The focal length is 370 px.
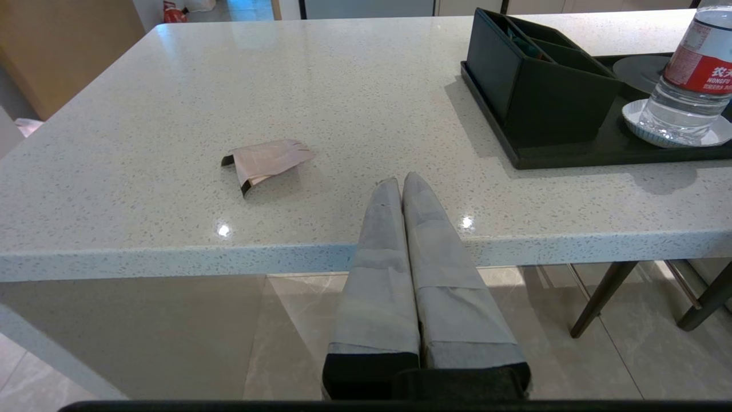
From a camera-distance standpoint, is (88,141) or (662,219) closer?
(662,219)

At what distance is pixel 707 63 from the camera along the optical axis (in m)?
0.346

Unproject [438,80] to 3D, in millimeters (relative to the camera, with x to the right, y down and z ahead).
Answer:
(101, -180, 515)

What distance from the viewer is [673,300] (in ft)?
3.954

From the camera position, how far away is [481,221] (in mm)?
327

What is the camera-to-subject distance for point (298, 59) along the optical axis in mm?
569

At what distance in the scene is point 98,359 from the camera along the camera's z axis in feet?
1.608

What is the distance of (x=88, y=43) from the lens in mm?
1893

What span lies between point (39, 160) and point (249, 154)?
0.786 ft

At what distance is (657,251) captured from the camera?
31.0 cm

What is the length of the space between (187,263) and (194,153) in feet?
0.471

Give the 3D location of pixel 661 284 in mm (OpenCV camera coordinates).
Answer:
(1010, 254, 1246)

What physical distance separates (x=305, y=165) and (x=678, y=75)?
0.389 meters

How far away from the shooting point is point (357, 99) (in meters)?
0.481

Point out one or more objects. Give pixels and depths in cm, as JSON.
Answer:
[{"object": "sachet", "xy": [268, 160], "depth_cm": 38.3}]

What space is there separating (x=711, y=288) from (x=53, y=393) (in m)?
1.889

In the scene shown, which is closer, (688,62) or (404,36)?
(688,62)
